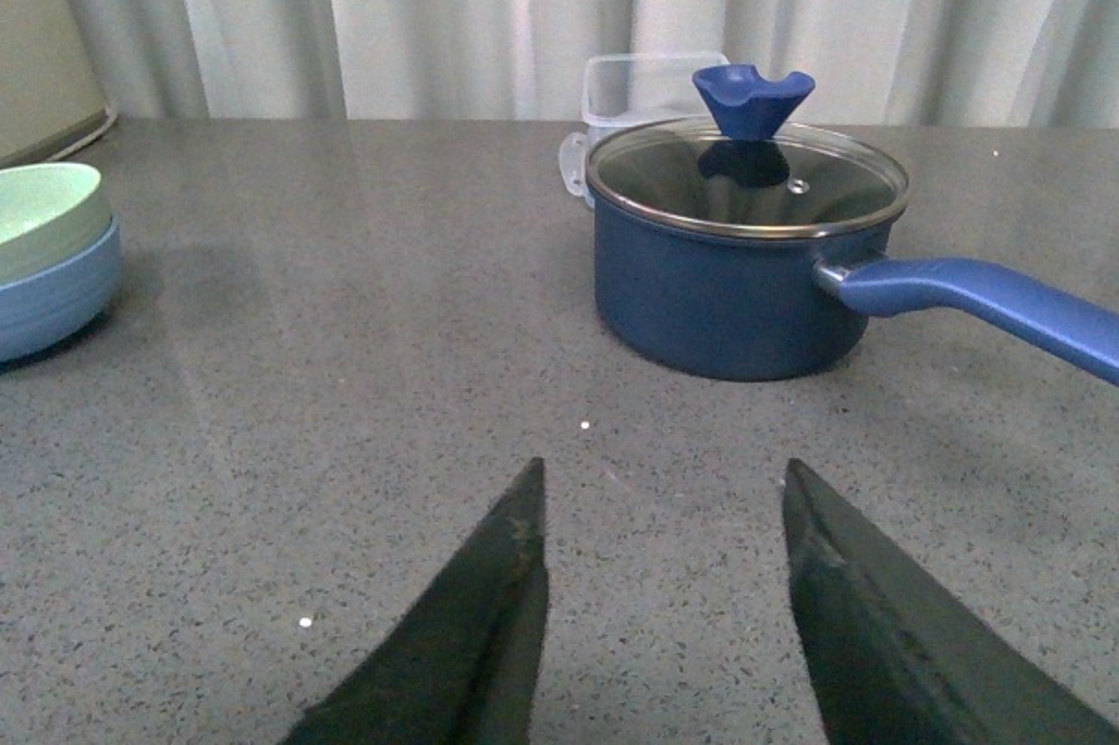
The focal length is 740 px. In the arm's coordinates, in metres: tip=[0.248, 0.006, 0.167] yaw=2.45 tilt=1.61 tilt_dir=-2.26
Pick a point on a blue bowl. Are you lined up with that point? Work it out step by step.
Blue bowl: at (56, 302)
Where the gripper would land if it went straight down: below the image
Offset right in the image ~ -0.290 m
Offset up in the image ~ 0.258 m
Image right, in the arm's axes = (cos(yaw), sin(yaw)) = (cos(2.45), sin(2.45)) = (-0.770, 0.638)
Image up, in the arm's axes = (-sin(yaw), cos(yaw)) = (-0.638, -0.770)
Move = offset right * image right + offset up * image up = -0.290 * (-0.770, 0.638) + 0.258 * (-0.638, -0.770) = (0.059, -0.384) m
Goal = tip + move = (0.248, 0.006) + (0.059, -0.384) = (0.307, -0.378) m
Length of the move = sqrt(0.059**2 + (-0.384)**2) = 0.389 m
Lined up (within 0.02 m)? 0.389 >= 0.02, so no
